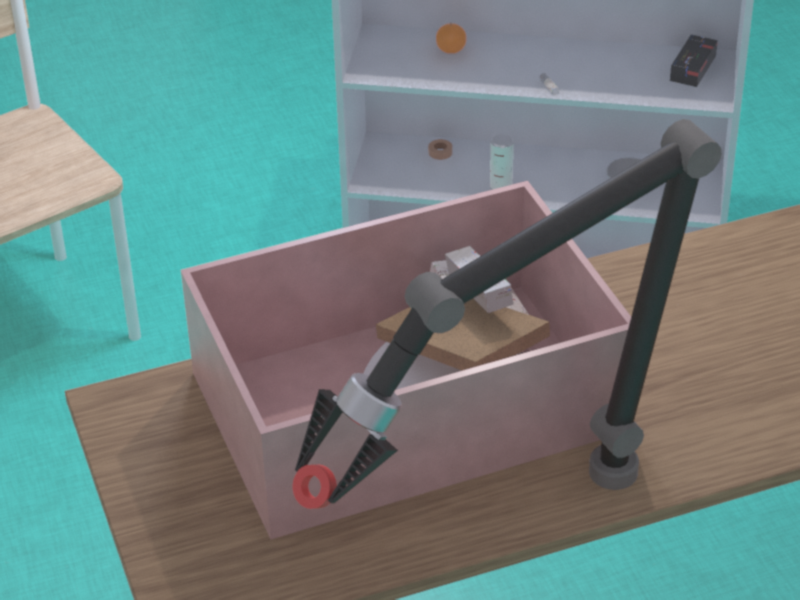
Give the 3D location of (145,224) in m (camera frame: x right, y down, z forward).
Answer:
(-0.657, -0.195, 4.836)

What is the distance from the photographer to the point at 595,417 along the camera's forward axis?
2834mm

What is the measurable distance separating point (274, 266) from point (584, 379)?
53.4 centimetres

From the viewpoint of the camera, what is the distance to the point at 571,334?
3071 mm

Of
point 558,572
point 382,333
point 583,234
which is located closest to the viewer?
point 382,333

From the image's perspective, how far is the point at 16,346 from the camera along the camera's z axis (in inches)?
176.44

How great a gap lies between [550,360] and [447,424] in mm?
181

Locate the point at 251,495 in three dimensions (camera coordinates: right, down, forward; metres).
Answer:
(-0.227, 0.299, 2.866)

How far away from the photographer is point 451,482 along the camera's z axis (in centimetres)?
288.3

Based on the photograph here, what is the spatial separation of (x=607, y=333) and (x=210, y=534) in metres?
0.669

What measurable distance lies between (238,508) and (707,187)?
1894 mm

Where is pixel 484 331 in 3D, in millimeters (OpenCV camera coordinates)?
(133, 50, 2955)

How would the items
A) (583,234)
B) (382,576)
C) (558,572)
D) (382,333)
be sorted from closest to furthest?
(382,576) < (382,333) < (558,572) < (583,234)

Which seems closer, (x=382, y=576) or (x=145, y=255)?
(x=382, y=576)

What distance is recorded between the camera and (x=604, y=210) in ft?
8.239

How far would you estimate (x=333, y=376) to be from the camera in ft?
10.090

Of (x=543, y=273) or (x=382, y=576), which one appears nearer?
(x=382, y=576)

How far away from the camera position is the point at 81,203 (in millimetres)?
4156

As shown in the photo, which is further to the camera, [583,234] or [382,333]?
[583,234]

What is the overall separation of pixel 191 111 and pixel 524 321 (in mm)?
2448

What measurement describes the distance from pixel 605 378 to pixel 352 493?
0.426 metres

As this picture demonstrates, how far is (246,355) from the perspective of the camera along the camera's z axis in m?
3.097

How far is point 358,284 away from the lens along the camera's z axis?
121.86 inches
